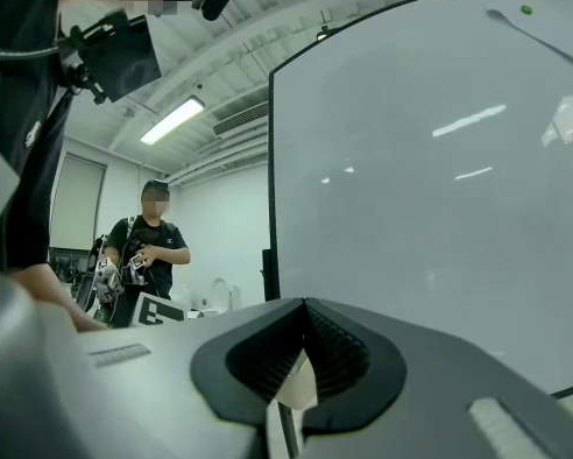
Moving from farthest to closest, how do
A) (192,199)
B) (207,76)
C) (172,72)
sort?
(192,199) > (207,76) > (172,72)

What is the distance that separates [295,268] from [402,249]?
207 millimetres

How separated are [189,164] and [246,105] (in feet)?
5.68

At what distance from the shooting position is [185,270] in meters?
3.23

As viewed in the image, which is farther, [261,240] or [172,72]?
[261,240]

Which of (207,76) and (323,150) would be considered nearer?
(323,150)

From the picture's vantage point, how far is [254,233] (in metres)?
2.65

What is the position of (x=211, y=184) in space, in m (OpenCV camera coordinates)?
(-1.394, -0.802, 3.077)

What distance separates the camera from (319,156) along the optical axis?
32.8cm

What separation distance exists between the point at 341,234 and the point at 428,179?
16.5 centimetres

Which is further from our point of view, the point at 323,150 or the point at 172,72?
the point at 172,72

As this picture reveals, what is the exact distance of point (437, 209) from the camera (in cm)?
19.6

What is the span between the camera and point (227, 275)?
2.84 metres

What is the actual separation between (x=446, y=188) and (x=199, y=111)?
2.09 meters

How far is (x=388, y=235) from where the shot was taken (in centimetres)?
24.5

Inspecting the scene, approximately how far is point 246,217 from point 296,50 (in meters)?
2.23

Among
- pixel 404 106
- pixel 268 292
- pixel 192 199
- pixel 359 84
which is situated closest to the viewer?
pixel 404 106

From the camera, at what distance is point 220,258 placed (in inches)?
114.25

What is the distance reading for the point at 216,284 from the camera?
2.31 m

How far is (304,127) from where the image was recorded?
1.162 feet

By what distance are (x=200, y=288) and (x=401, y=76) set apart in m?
3.64

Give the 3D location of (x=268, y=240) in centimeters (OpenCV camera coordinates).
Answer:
(-26.1, 16.1, 254.8)

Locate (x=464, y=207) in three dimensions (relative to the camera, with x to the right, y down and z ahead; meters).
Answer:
(0.242, -0.024, 0.171)
